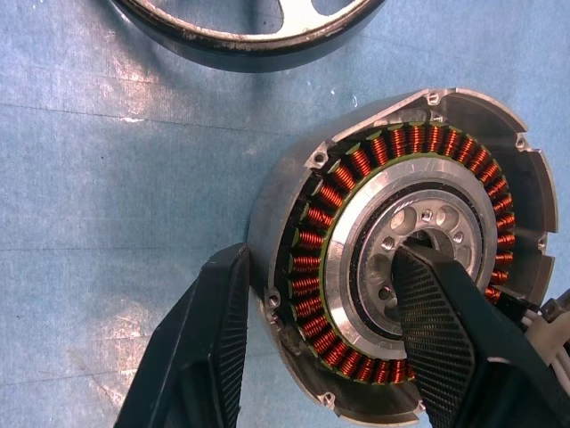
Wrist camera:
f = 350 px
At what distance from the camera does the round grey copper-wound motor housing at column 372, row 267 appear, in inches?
The depth is 3.9 inches.
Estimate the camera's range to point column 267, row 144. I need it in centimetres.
11.6 centimetres from the camera.
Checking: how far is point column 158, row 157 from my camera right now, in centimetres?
10.5 centimetres from the camera.
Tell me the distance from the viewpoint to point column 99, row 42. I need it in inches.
Point column 99, row 42 sits about 3.7 inches away.
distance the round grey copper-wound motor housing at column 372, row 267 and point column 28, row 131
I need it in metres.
Just about 0.100 metres.
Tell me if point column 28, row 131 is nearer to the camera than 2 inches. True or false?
false
